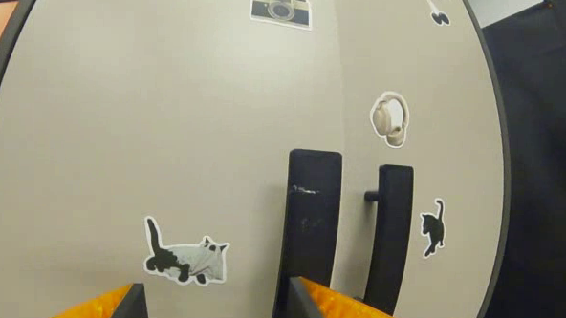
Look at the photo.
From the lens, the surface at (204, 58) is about two hundred seven millimetres away.
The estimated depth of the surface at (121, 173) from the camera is one hundred seventy-four millimetres.
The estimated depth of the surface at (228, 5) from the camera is two hundred twenty-four millimetres.
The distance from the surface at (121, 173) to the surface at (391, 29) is two hundred ninety-two millimetres.
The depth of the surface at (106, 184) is one hundred sixty-nine millimetres.
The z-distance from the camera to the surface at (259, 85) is two hundred seventeen millimetres.
